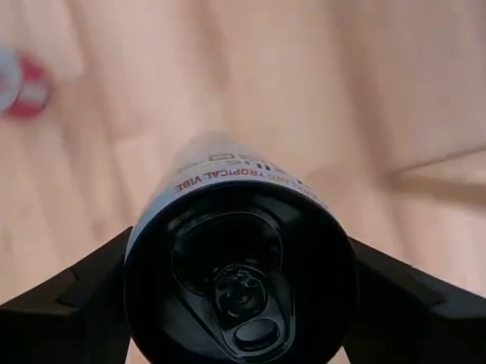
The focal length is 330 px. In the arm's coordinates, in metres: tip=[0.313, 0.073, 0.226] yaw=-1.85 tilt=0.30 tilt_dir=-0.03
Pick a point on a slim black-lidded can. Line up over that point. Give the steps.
Slim black-lidded can: pixel (237, 264)
Spot straight below the gripper: (233, 238)
Offset right in the image: about -0.001 m
Offset up in the image: about 0.002 m
Image right, in the arm's axes = (cos(yaw), sin(yaw)) = (cos(-1.85), sin(-1.85)) = (-0.276, -0.961)
Image up, in the arm's axes = (-sin(yaw), cos(yaw)) = (0.961, -0.276)
Move = offset right * image right + offset up * image up = -0.001 * (-0.276, -0.961) + 0.002 * (0.961, -0.276) = (0.002, 0.000) m
Target = tip + move = (0.313, 0.073) + (0.002, 0.000) = (0.315, 0.073) m
Length of the move = sqrt(0.002^2 + 0.000^2) = 0.002 m
Lined up before the move (within 0.02 m)? 0.002 < 0.02, so yes
